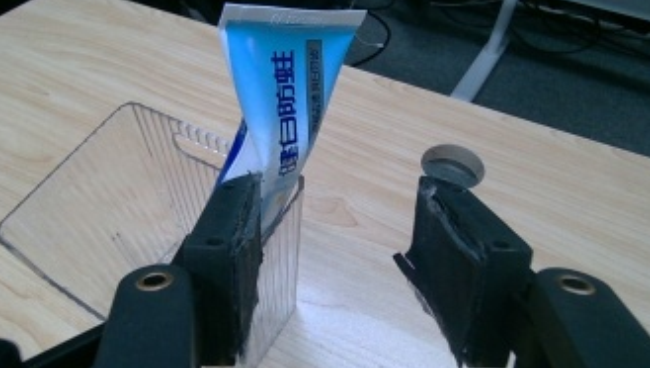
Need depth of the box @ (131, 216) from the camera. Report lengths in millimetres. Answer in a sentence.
From the lens, the box @ (131, 216) is about 247 millimetres away.
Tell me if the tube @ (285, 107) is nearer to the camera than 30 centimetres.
yes
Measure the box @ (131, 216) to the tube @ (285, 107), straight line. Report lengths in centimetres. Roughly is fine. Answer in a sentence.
As the crow flies, the box @ (131, 216) to the tube @ (285, 107) is 15 centimetres.
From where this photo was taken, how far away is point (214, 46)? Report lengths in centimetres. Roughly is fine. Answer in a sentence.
Point (214, 46) appears at a camera distance of 46 centimetres.
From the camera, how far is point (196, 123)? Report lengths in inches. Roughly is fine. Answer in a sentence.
Point (196, 123) is at a depth of 15 inches.
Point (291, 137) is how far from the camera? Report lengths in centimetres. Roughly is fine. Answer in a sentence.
Point (291, 137) sits 15 centimetres from the camera.
